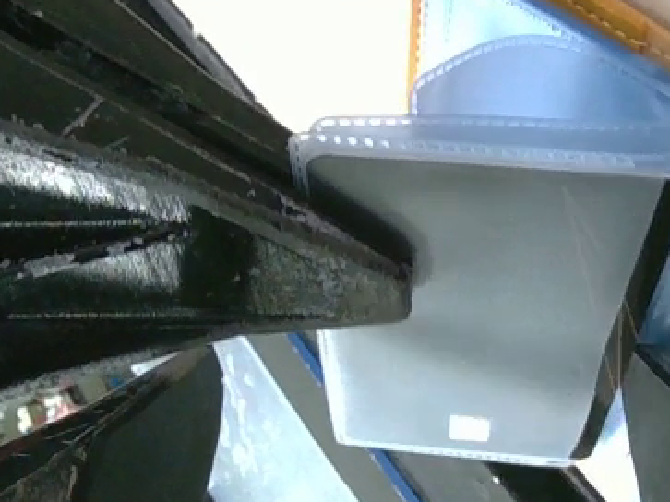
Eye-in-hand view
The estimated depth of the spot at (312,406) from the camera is 13.7 in.
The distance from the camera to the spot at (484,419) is 5.9 in.
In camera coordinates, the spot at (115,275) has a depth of 4.8 in.
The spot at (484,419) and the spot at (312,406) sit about 8.1 in from each other.
